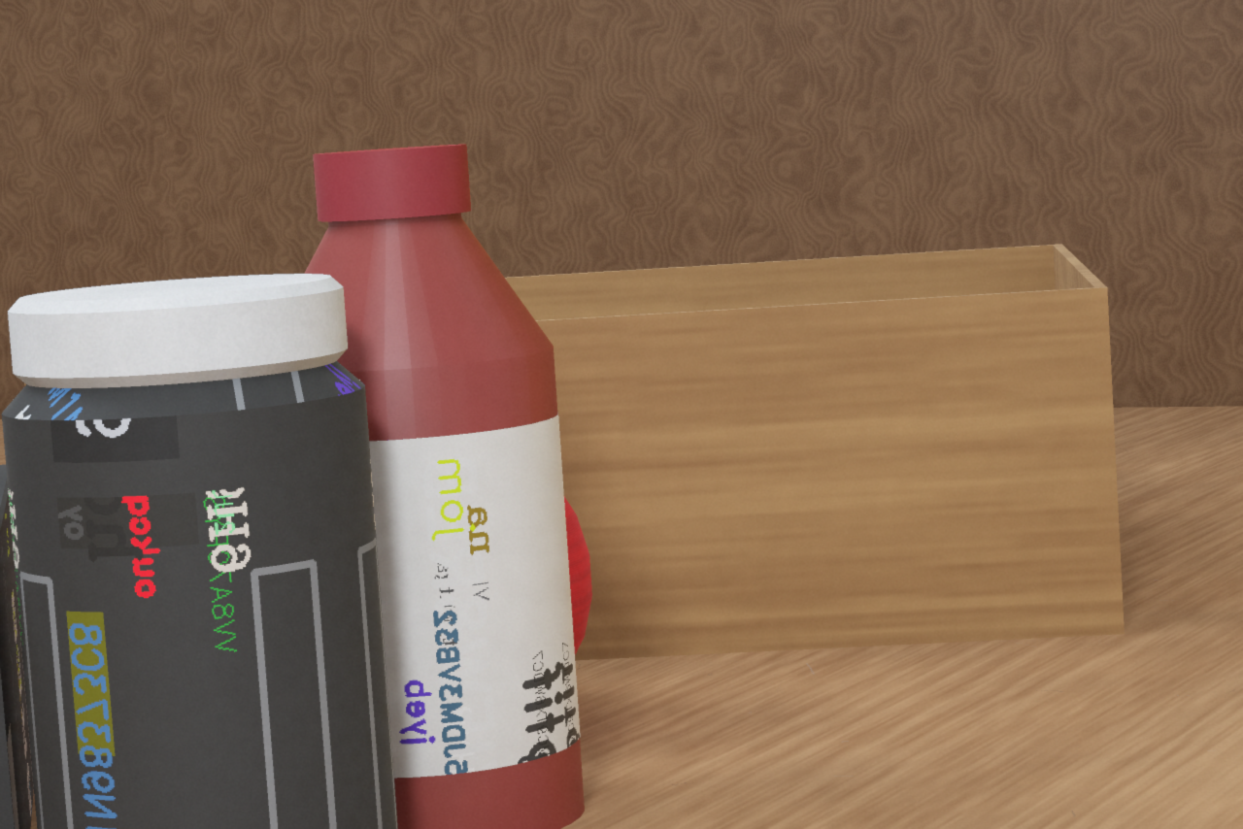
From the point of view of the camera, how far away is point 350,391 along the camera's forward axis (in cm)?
54.1

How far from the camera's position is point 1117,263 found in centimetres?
127.0

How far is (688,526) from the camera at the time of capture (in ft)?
2.533

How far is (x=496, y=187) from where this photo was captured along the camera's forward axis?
4.612 ft

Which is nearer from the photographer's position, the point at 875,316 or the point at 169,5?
the point at 875,316

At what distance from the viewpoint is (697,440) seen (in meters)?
0.769

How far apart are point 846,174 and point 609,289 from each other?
0.370 meters

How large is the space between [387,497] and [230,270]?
0.919m

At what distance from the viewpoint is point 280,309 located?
52.8cm

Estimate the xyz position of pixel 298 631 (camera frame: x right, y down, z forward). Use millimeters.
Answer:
(-56, 37, 530)

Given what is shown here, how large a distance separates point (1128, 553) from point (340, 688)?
0.405m

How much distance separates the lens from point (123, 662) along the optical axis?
525mm

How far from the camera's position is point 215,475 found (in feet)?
1.711

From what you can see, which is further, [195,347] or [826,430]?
[826,430]

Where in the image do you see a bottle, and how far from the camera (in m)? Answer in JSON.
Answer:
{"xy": [457, 497], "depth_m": 0.580}

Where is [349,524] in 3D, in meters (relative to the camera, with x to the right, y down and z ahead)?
(-0.048, 0.019, 0.540)

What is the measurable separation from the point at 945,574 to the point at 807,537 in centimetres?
3.5

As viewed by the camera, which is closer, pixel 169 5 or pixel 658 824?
pixel 658 824
